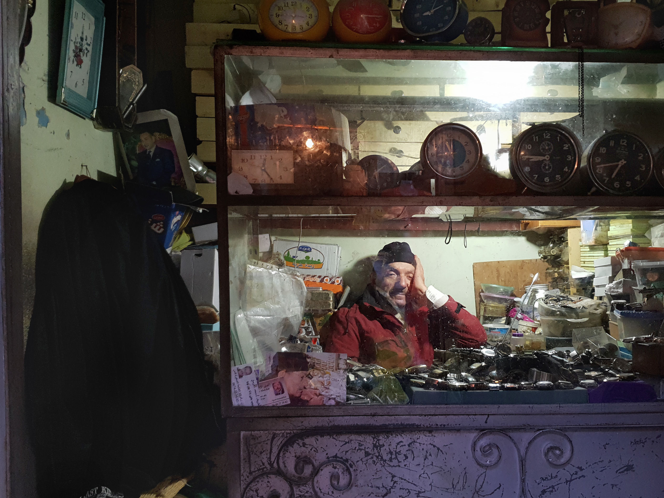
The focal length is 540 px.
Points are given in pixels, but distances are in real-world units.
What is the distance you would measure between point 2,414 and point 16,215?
0.43 meters

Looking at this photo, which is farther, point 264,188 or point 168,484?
point 168,484

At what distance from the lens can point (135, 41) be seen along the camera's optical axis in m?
3.24

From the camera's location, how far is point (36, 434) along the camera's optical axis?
2403mm

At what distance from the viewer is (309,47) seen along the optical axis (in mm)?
2100

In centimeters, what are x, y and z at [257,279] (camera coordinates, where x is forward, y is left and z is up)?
(233, 32, -13)

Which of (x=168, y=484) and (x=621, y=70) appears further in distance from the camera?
(x=168, y=484)

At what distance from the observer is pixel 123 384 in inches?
104

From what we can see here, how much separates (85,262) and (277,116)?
1.17 metres

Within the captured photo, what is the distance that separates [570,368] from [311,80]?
162 cm

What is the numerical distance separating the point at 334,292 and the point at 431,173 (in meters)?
0.65

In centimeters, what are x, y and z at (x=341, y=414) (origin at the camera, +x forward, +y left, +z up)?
(213, -4, -64)

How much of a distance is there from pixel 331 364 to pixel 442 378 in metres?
0.46

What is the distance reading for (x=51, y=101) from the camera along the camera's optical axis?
266 cm

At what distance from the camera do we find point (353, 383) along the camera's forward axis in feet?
7.29

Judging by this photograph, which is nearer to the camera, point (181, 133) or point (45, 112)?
point (45, 112)

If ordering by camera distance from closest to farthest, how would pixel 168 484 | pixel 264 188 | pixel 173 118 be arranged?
1. pixel 264 188
2. pixel 168 484
3. pixel 173 118

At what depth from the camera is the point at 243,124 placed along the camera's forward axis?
7.11ft

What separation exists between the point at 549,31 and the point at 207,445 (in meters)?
2.78

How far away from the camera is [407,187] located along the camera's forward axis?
2178 mm

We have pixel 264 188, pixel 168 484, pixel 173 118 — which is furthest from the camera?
pixel 173 118

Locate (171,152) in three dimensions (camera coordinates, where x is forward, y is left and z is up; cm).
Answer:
(342, 100, 61)

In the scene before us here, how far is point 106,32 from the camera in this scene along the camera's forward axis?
3013mm
